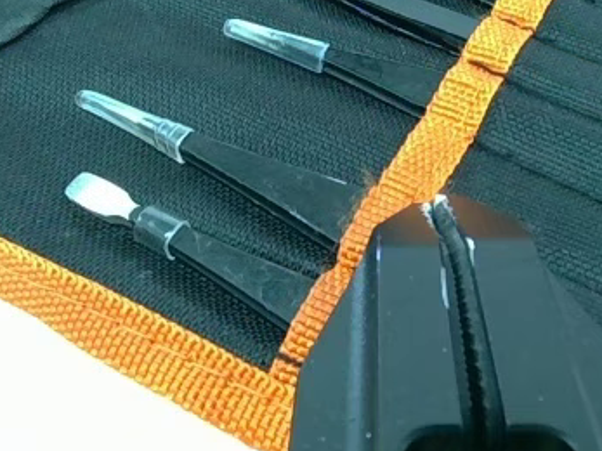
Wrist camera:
Between the surface at 99,66 and the surface at 70,332, how far is it?
About 2.2 in.
how far away is the surface at 157,294 from the camera in this shot
About 4.1 in.
How far are the surface at 198,267 and the surface at 157,294 from each other?
About 0.3 in.
Under 10 in from the camera, the surface at 247,21?
Yes.
Quick one: the surface at 425,399 nearer the lens than the surface at 70,332?
Yes.
Q: distance between the surface at 438,267 and the surface at 247,21?
About 3.1 in.
The surface at 198,267 and the surface at 99,66: which is further from the camera?
The surface at 99,66.
What's the distance to the surface at 438,267 from the camera position?
About 3.1 in.
